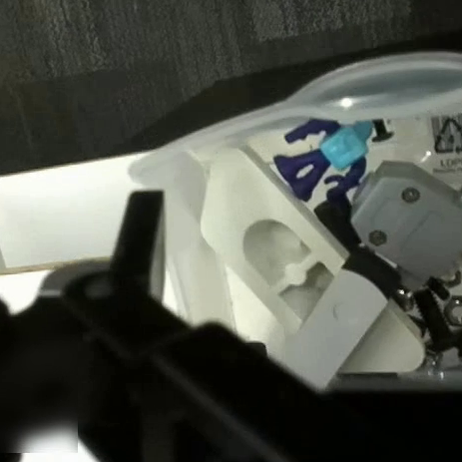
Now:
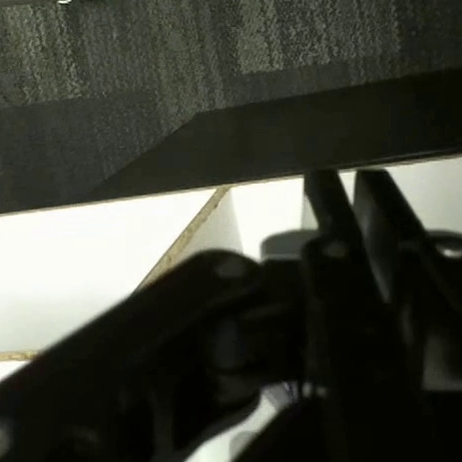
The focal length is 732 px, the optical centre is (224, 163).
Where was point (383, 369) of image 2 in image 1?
on the gripper
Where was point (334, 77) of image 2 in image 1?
[347, 41]
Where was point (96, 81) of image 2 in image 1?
[118, 53]
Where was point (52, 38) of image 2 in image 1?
[75, 13]
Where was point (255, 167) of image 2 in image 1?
hidden
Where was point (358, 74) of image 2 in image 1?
[371, 37]
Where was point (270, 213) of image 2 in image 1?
hidden
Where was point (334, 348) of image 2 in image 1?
on the gripper
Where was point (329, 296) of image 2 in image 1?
on the gripper
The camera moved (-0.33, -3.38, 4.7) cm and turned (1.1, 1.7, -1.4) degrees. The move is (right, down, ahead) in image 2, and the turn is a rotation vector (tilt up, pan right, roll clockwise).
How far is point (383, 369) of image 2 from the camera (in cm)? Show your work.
In image 1: it moves with the camera, so can't triangulate
Depth ≈ 9.0 cm
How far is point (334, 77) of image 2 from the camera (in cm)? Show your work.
In image 1: (347, 41)
Lens distortion: small
With the camera's turn undone = (347, 41) rotated by (-1.1, -1.7, 1.4) degrees = (327, 59)
Shift in y = 59 - 77 = -18 px
Pixels from centre = 59 - 163 = -104 px
Depth = (focal length × move down - pixels from centre × move ahead) / shift = (732 × (-3.38) - (-104) × 4.7) / (-18) = (-2474.16 - (-488.8)) / (-18) = -1985.36 / (-18) = 110.3 cm
